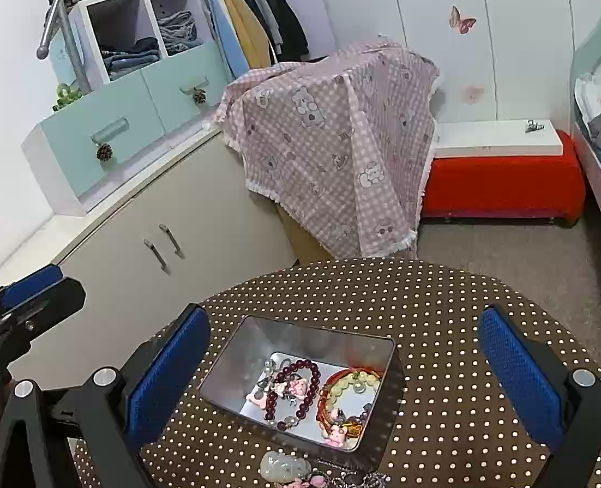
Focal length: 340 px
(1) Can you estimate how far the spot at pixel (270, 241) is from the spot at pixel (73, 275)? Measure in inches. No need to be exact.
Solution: 31 inches.
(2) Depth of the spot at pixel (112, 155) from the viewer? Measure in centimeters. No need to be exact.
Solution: 84 centimeters.
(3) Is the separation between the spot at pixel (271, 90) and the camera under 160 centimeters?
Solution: Yes.
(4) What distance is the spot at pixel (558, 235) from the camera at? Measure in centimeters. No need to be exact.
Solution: 111 centimeters.
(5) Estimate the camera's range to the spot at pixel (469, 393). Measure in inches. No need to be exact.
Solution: 9 inches.
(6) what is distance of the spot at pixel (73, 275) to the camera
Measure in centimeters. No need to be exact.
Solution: 68 centimeters.
